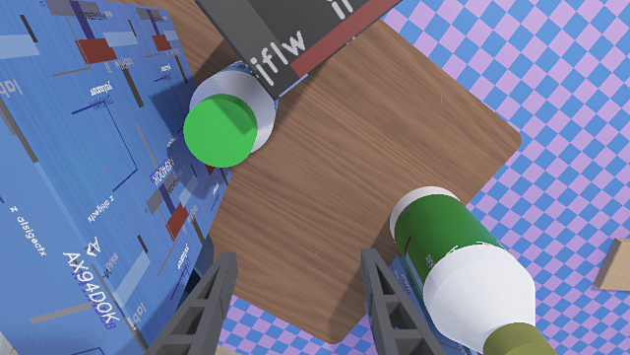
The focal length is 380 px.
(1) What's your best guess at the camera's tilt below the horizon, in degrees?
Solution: about 68 degrees
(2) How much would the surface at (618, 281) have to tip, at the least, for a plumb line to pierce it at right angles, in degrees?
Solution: about 0 degrees
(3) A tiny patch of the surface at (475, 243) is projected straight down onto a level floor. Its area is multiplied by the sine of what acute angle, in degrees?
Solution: about 0 degrees
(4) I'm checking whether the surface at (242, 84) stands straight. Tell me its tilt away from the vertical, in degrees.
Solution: about 21 degrees
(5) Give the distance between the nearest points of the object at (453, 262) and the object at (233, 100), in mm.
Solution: about 123 millimetres
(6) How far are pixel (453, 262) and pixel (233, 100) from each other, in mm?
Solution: about 149 millimetres
